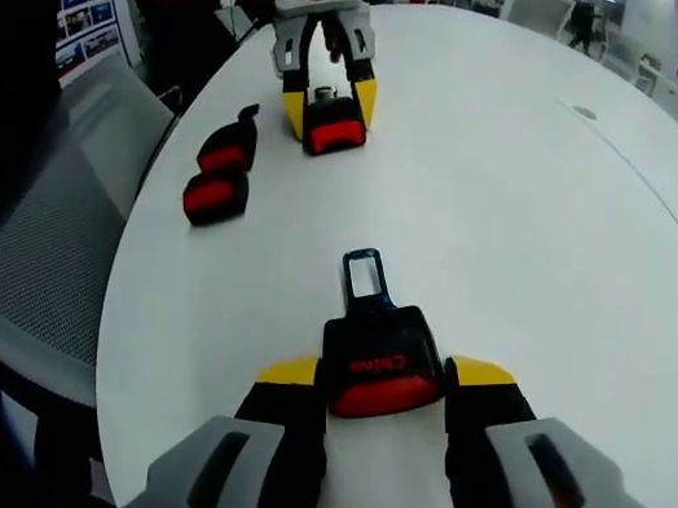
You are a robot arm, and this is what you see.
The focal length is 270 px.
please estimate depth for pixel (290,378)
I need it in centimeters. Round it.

9cm

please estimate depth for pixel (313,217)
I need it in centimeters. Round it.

19cm

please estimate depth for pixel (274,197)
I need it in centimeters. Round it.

21cm

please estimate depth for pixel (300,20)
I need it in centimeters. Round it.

19cm

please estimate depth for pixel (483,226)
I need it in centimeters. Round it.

16cm

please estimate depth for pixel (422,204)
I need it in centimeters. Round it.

18cm

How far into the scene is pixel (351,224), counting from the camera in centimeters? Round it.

18cm

